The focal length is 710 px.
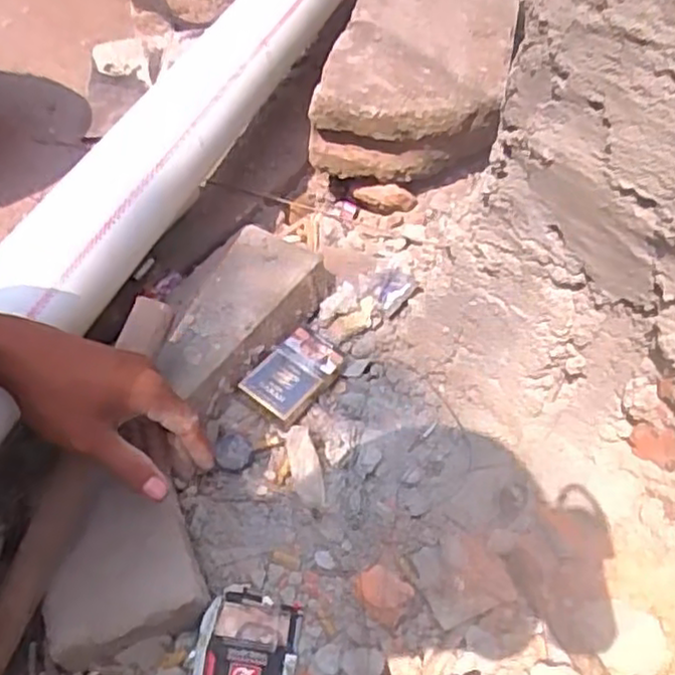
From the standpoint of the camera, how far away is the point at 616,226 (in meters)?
0.401

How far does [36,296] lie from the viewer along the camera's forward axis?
51.2cm

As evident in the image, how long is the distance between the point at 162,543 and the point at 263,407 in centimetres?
15.7

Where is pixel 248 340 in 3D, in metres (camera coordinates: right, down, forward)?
(-0.079, 0.002, 0.651)

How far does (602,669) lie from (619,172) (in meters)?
0.348

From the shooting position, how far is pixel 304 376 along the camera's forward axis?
66.6 cm

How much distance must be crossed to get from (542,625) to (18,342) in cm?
42.2

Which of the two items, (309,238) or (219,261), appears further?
(309,238)

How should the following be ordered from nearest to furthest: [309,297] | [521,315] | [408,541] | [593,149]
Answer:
1. [593,149]
2. [521,315]
3. [408,541]
4. [309,297]

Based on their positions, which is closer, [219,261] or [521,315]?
[521,315]

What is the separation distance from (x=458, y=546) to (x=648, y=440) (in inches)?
6.56

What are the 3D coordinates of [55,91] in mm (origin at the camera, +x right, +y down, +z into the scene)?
(-362, -318, 916)

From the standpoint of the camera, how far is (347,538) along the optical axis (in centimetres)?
59.0

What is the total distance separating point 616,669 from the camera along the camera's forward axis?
51.8cm

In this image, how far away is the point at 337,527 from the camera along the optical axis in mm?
594

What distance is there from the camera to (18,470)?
2.056ft

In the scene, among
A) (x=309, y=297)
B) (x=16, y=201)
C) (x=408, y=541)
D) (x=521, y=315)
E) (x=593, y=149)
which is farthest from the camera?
(x=16, y=201)

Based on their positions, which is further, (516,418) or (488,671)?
(516,418)

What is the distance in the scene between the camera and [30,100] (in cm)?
90.2

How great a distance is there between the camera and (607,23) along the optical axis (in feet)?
1.086

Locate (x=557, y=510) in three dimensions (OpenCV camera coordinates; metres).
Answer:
(0.178, 0.138, 0.576)

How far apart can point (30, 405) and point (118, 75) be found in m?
0.622

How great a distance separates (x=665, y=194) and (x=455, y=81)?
42.1cm
